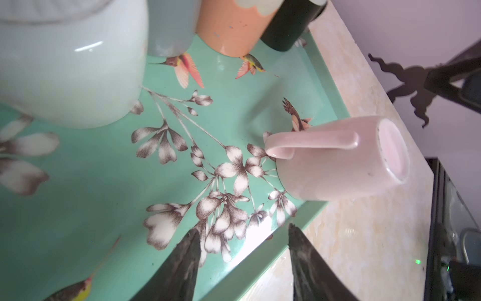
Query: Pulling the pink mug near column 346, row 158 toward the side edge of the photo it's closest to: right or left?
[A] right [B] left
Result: A
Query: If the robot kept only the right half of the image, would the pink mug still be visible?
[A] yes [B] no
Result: A
